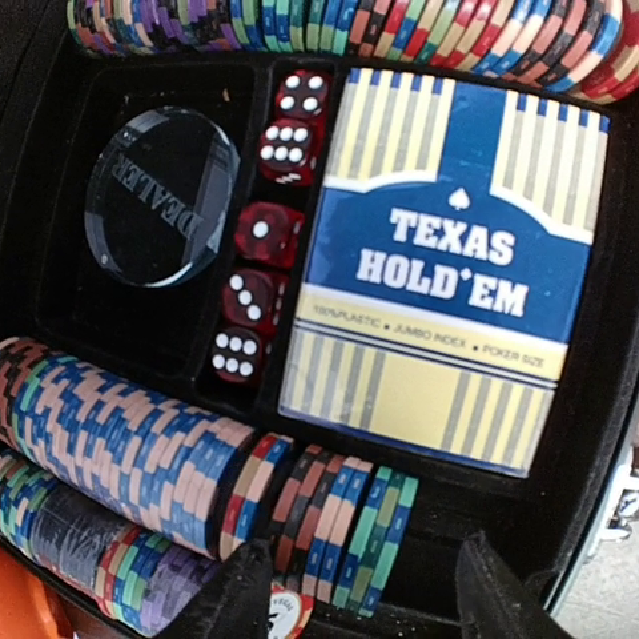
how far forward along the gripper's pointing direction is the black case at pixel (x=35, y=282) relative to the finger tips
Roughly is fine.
About 61 millimeters, forward only.
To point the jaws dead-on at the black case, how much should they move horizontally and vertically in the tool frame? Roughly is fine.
Just 118 millimeters left and 48 millimeters up.
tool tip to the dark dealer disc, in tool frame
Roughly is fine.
Move the gripper 66 millimeters left, 77 millimeters up and 75 millimeters forward.
